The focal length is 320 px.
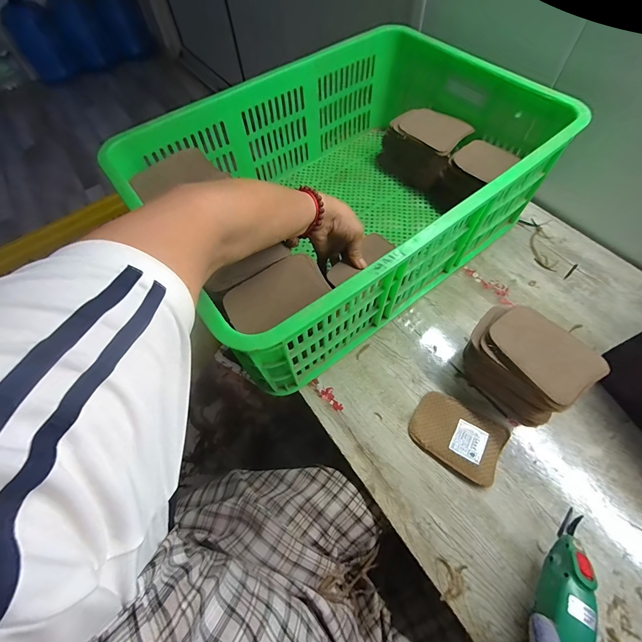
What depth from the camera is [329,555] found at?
41.2 centimetres

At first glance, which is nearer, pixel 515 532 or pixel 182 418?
pixel 182 418

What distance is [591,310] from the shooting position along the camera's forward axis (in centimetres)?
53.3

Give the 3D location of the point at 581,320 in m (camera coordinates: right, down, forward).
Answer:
(0.431, -0.002, 0.523)

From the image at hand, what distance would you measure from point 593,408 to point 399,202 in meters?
0.483

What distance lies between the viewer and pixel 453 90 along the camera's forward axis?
0.601 meters

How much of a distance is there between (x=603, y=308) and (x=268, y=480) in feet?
2.008

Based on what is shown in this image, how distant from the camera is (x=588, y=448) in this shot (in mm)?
428

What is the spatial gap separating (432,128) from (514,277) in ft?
1.066

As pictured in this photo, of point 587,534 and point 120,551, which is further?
point 587,534

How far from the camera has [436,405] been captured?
0.455 meters

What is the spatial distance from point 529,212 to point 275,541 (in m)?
0.735

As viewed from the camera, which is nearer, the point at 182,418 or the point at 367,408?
the point at 182,418

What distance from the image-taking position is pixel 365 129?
2.551 ft

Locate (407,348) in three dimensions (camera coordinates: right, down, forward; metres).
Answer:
(0.140, 0.045, 0.511)

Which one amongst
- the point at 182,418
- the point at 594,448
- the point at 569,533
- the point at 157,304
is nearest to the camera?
the point at 157,304

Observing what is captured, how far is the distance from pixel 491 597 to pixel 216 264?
46.6 centimetres

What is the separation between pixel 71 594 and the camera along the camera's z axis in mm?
91

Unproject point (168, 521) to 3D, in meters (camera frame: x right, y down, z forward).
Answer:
(-0.087, 0.114, 0.181)

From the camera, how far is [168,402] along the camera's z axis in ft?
0.556

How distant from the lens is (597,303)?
21.32 inches

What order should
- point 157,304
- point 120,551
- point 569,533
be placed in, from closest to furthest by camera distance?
point 120,551 < point 157,304 < point 569,533

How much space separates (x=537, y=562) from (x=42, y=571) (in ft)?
1.578
